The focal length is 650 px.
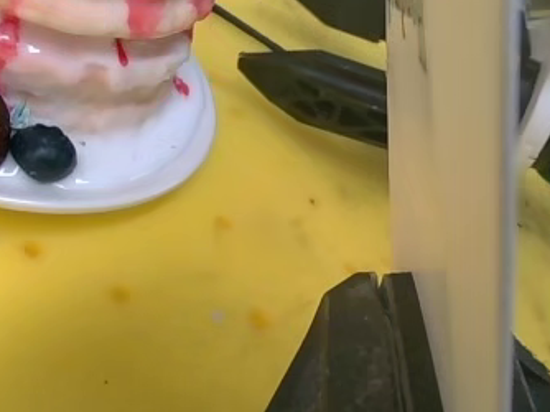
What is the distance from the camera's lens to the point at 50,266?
5.91 inches

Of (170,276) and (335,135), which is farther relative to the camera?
(335,135)

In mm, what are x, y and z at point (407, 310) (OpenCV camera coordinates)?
(16, 12, 75)

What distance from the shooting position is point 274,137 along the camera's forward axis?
0.225 metres

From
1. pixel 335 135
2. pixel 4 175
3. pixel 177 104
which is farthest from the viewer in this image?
pixel 335 135

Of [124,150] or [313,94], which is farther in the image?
[313,94]

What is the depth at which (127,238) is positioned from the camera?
167 mm

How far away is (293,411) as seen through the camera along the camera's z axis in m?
0.065

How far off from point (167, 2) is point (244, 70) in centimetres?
7.6

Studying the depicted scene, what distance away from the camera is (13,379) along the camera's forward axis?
0.420 feet

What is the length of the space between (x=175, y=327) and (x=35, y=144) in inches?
2.00

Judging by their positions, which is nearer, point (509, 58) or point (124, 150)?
point (509, 58)

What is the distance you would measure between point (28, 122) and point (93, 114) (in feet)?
0.053

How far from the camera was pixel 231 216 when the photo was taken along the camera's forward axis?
0.190 m

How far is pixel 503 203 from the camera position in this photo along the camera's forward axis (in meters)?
0.050

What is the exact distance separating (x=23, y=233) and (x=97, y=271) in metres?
0.018

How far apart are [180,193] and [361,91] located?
7.1 cm

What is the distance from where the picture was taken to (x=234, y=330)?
0.531ft

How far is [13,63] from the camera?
0.144 metres

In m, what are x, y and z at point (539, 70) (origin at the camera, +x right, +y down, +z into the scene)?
(0.094, -0.048, 0.224)

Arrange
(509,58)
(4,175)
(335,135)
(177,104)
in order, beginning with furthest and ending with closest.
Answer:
(335,135), (177,104), (4,175), (509,58)

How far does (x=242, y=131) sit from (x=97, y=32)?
8.1 cm

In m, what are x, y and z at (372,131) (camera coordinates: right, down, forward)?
(0.034, -0.026, 0.224)
